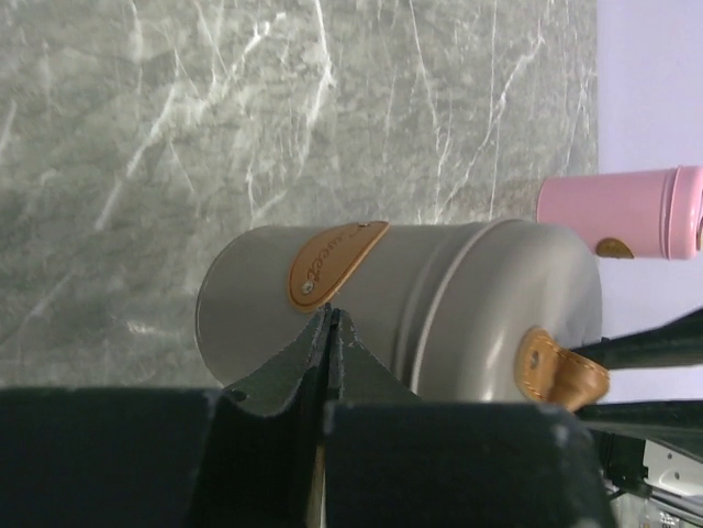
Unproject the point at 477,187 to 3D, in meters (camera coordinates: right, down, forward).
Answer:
(0.130, -0.081, 0.439)

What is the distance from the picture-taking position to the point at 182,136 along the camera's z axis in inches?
8.66

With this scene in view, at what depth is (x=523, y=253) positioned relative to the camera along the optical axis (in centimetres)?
13.8

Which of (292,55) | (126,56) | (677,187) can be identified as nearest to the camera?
(126,56)

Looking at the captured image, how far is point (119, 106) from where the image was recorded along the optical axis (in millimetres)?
198

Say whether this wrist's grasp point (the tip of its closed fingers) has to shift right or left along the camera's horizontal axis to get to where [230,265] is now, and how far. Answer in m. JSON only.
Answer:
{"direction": "left", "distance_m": 0.056}

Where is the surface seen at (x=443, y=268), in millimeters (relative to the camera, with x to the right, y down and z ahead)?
(30, 1, 140)

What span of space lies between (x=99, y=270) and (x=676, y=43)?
87.0cm

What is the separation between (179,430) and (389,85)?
0.340 meters

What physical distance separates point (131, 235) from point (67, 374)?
0.222 ft

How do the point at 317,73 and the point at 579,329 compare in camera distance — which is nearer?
the point at 579,329

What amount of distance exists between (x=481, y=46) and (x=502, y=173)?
133 millimetres

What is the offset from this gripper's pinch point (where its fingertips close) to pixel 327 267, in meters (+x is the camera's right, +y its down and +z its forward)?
(-0.003, -0.017, 0.025)

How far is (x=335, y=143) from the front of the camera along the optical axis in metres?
0.296

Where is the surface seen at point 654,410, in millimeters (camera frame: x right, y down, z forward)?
(89, 42, 124)

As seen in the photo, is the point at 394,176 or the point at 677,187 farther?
the point at 677,187

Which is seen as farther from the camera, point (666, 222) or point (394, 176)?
point (666, 222)

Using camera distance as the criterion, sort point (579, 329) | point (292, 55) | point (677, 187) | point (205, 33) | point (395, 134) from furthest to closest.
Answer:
point (677, 187), point (395, 134), point (292, 55), point (205, 33), point (579, 329)

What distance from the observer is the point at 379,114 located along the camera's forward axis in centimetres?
32.7

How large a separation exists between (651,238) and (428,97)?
0.310 meters

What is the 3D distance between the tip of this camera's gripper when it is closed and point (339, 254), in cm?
3.5

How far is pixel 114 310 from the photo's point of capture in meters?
0.202

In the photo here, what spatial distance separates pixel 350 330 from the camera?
121mm

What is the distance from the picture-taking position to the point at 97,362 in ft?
0.647

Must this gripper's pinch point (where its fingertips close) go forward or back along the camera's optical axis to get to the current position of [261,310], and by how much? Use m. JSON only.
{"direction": "forward", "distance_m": 0.045}

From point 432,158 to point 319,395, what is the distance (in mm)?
331

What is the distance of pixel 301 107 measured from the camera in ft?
0.896
